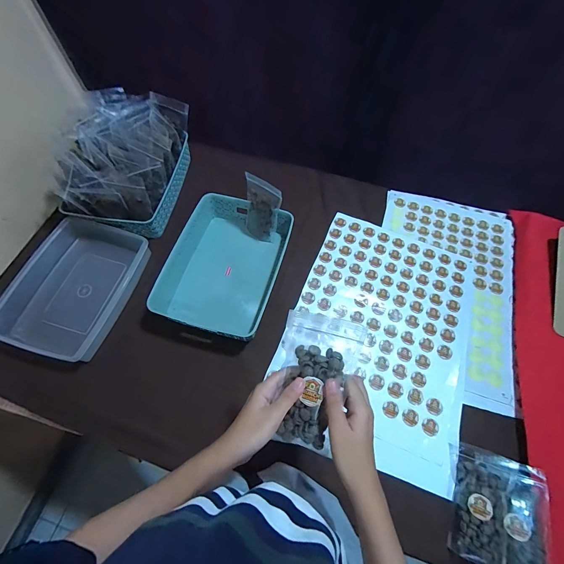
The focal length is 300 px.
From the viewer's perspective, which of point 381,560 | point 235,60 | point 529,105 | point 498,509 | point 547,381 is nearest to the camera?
point 381,560

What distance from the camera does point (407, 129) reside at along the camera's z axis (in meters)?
0.746

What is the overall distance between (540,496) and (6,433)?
140.8 cm

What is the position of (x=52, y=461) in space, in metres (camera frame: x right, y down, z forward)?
(-0.851, 0.667, 1.101)

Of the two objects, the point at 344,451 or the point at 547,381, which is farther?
the point at 547,381

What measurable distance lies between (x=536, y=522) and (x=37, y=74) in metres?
1.293

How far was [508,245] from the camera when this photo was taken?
2.458ft

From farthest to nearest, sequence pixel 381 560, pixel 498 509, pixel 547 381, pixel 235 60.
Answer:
pixel 235 60 → pixel 547 381 → pixel 498 509 → pixel 381 560

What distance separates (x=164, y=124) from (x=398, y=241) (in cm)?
65.3

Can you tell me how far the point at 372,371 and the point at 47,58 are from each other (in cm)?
104.8

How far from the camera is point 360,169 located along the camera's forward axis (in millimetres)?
832

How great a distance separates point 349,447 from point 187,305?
0.449 meters

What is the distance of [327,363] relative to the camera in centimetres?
36.0

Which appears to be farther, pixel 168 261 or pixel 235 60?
pixel 235 60

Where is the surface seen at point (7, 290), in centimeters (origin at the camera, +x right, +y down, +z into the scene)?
(-56.7, 1.7, 61.2)

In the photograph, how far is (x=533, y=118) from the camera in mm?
631

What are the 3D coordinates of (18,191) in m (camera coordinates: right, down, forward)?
(-0.653, -0.225, 0.735)

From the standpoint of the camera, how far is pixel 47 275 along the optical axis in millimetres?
676

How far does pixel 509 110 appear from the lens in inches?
25.26

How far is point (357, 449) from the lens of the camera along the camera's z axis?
1.045ft

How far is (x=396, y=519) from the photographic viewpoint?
645mm

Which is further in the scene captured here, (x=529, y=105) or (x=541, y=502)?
(x=529, y=105)

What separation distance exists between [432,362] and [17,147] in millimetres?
1035
